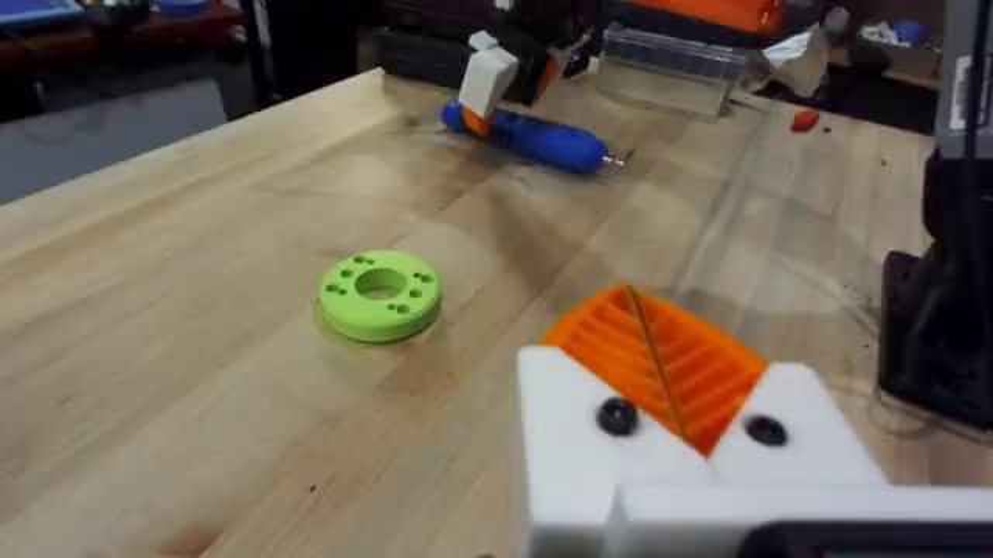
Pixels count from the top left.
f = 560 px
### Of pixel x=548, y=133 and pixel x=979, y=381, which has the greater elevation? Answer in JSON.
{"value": "pixel x=548, y=133"}

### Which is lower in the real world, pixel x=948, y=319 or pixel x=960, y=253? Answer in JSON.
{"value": "pixel x=948, y=319"}

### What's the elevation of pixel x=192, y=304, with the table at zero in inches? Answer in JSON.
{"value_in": 0.0}

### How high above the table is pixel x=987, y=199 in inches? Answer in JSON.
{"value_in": 5.2}

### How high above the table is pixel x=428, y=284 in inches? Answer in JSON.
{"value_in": 0.8}

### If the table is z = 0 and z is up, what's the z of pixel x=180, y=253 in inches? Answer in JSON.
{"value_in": 0.0}

